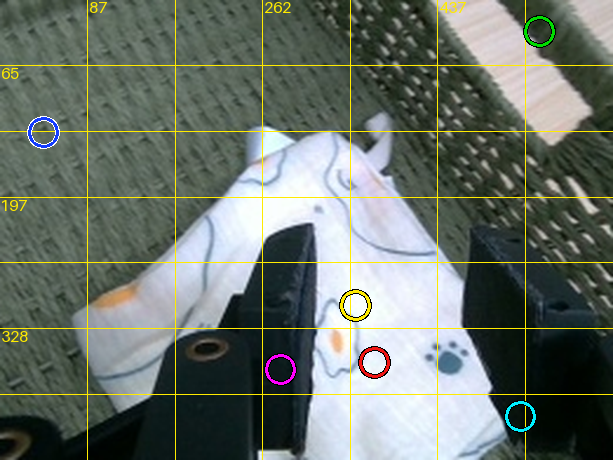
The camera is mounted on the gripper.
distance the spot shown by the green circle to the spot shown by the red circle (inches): 5
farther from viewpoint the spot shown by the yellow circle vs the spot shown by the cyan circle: spot shown by the yellow circle
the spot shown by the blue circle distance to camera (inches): 9
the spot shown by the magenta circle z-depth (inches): 3
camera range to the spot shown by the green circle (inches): 7
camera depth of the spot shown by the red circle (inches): 8
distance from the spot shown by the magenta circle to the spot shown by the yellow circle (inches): 6
